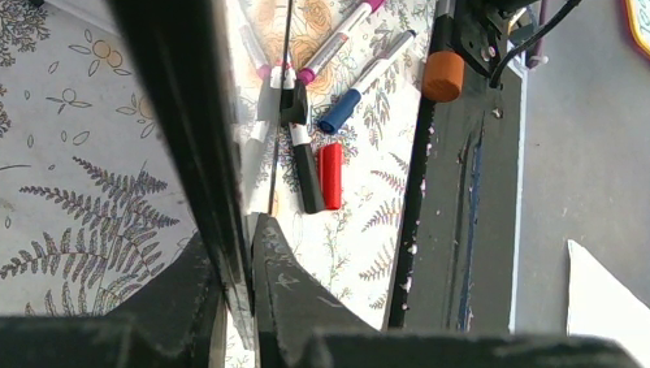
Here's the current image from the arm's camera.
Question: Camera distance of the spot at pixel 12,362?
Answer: 0.031 m

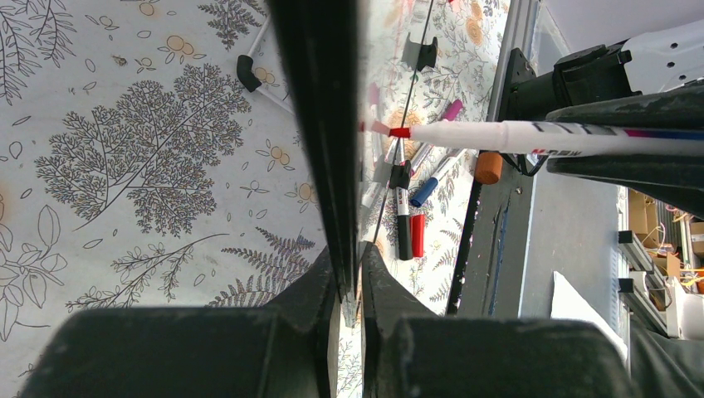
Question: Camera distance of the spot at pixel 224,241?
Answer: 0.232 m

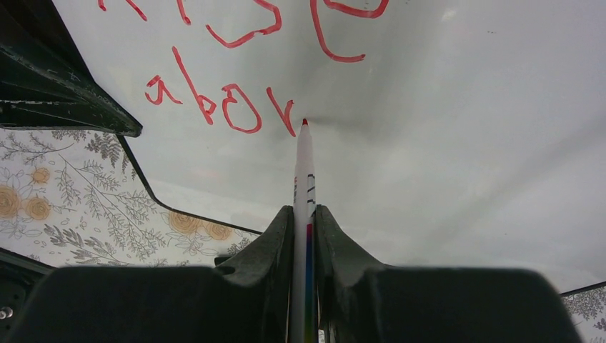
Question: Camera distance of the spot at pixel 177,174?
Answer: 0.262 m

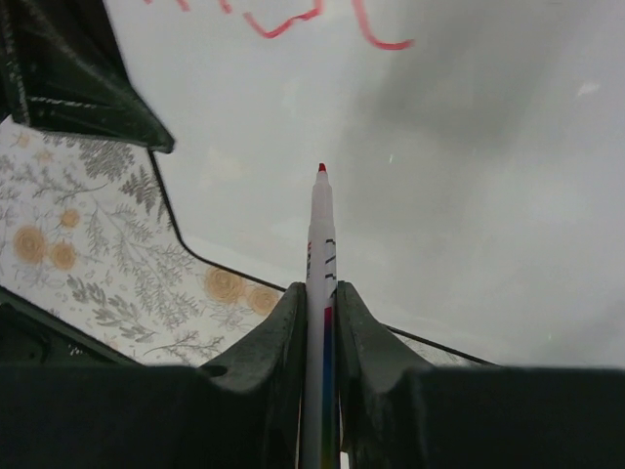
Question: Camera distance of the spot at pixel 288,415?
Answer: 0.075 m

